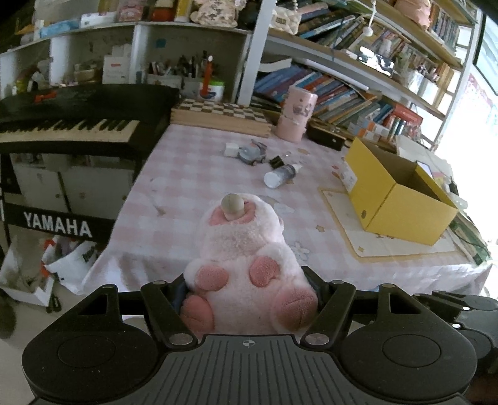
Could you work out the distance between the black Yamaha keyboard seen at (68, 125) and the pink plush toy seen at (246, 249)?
25.7 inches
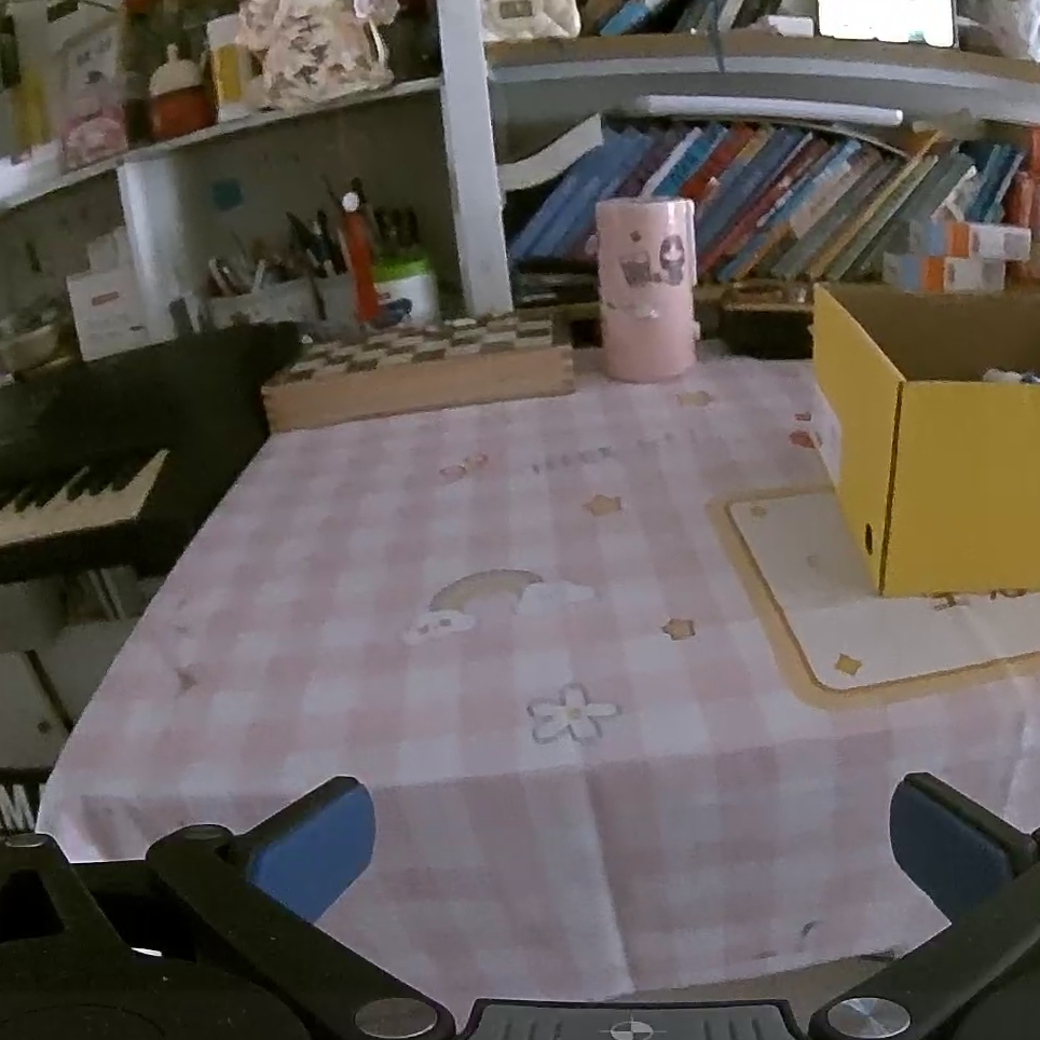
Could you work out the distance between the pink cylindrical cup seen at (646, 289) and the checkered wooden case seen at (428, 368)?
7.9 inches
